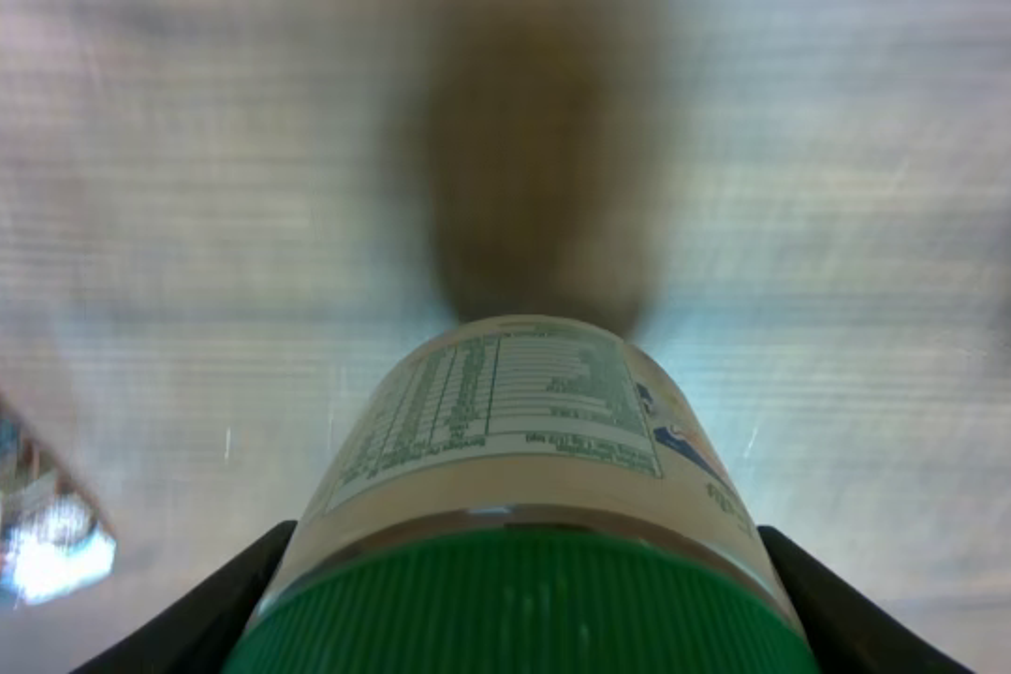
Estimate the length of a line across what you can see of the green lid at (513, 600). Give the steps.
True size ≈ 4.9 cm
Endpoints: (285, 600), (757, 600)
Size in the image = 757 - 285 = 472 px
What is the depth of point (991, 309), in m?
0.136
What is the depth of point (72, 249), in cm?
14.1
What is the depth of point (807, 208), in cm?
12.7
